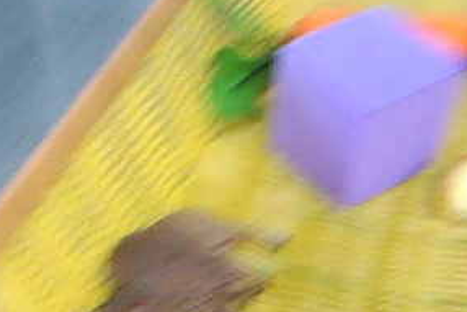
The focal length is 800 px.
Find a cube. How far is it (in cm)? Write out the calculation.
Pixel: (368, 87)
Edges: (308, 179), (410, 21)
Span in the image = sqrt((410 - 308)^2 + (179 - 21)^2) = 188 px
Physical span: about 8.6 cm
Distance from the camera = focal length * physical span / span in the image = 800 * 8.6 / 188 = 36.6 cm
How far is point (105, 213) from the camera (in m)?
0.320
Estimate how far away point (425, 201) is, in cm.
38.0
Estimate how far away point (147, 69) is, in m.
0.354
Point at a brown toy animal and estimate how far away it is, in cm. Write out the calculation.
Pixel: (175, 271)
Edges: (110, 267), (242, 305)
Span in the image = sqrt((242 - 110)^2 + (305 - 267)^2) = 137 px
Physical span: about 5.3 cm
Distance from the camera = focal length * physical span / span in the image = 800 * 5.3 / 137 = 30.9 cm
